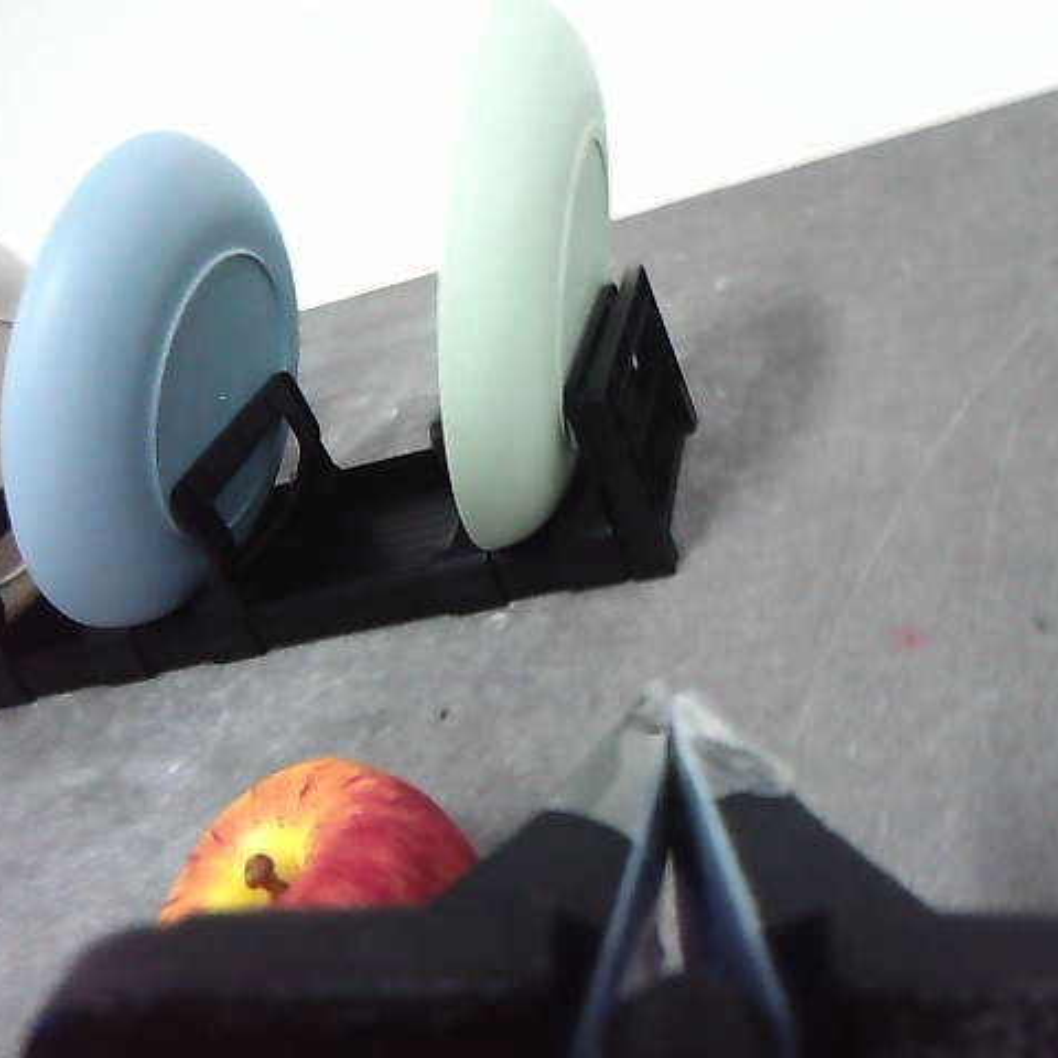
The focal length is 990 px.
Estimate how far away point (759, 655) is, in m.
0.318
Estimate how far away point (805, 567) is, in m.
0.346
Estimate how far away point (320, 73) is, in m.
0.701
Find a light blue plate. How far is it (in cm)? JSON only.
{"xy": [157, 309], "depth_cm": 34.5}
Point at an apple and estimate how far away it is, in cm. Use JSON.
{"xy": [333, 832], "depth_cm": 21.8}
